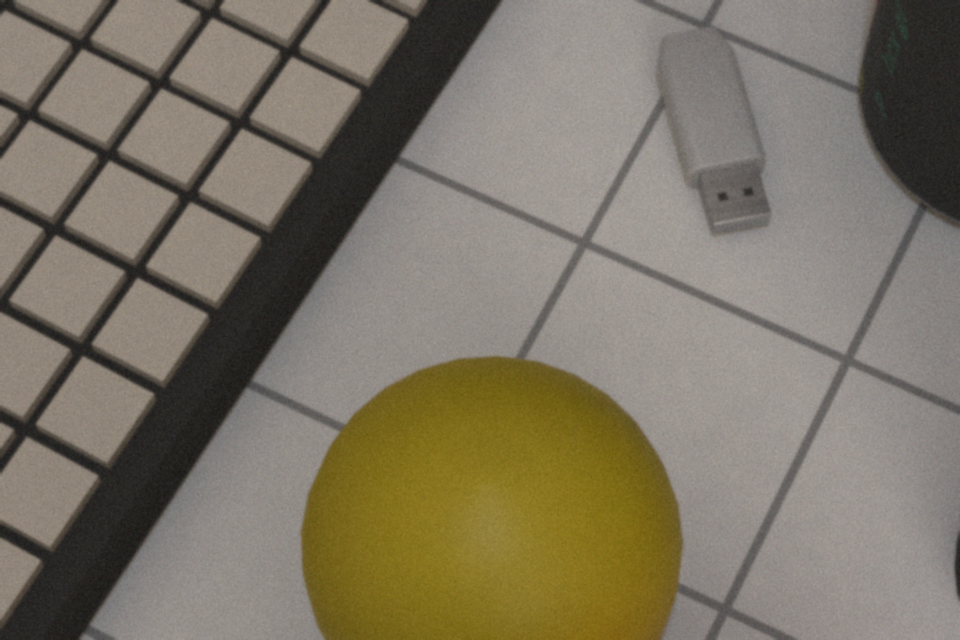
(1) please estimate depth for point (787,123)
Roughly is fine.
Solution: 20 inches.
(2) Tell me how far into the scene the ball at (491,513) sits, measured from the camera. Roughly is fine.
Solution: 15 inches.
(3) Estimate depth: the plug at (714,127). Roughly is fine.
Solution: 19 inches.
(4) How far apart are point (863,77) and the ball at (491,513) in real space, point to point? Roughly is fine.
Solution: 6 inches.
(5) Could you estimate how far point (588,450) is from the camera? Roughly is fine.
Solution: 16 inches.
